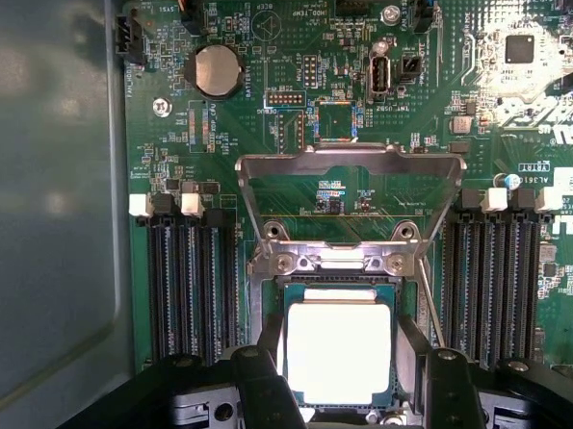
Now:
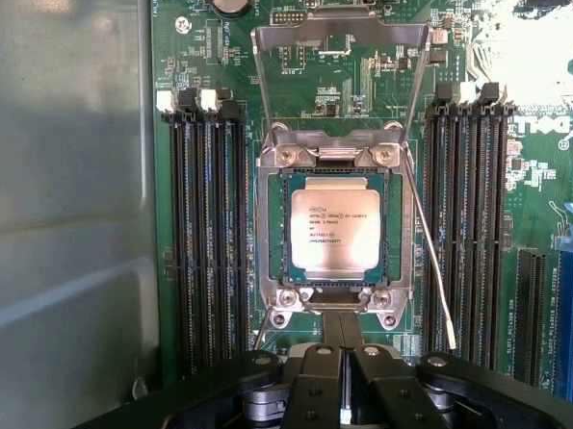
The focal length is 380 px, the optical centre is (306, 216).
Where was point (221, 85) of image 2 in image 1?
[207, 176]
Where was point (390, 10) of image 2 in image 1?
[404, 91]
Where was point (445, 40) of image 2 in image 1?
[468, 128]
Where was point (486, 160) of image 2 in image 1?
[516, 268]
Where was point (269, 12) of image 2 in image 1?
[262, 93]
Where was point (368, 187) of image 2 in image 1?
[377, 300]
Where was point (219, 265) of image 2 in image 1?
hidden
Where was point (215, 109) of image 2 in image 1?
[198, 214]
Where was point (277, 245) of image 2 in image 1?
hidden
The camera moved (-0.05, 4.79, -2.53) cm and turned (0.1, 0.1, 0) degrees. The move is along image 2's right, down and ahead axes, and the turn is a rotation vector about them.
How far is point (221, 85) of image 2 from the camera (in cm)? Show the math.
Same point in image 1: (207, 176)
Lens distortion: small
With the camera's turn undone = (207, 176) rotated by (-0.1, -0.1, 0) degrees = (206, 177)
Parallax in y = 177 - 85 = 92 px
Pixels from centre = 177 - 216 = -39 px
Depth = (focal length * move down - pixels from centre * move ahead) / parallax = (380 * 4.79 - (-39) * (-2.53)) / 92 = (1820.2 - 98.67) / 92 = 1721.53 / 92 = 18.7 cm
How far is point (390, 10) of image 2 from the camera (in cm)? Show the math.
Same point in image 1: (404, 91)
Lens distortion: small
With the camera's turn undone = (404, 91) rotated by (-0.1, -0.1, 0) degrees = (403, 92)
Parallax in y = 92 - 10 = 82 px
Pixels from centre = 92 - 216 = -124 px
Depth = (focal length * move down - pixels from centre * move ahead) / parallax = (380 * 4.79 - (-124) * (-2.53)) / 82 = (1820.2 - 313.72) / 82 = 1506.48 / 82 = 18.4 cm
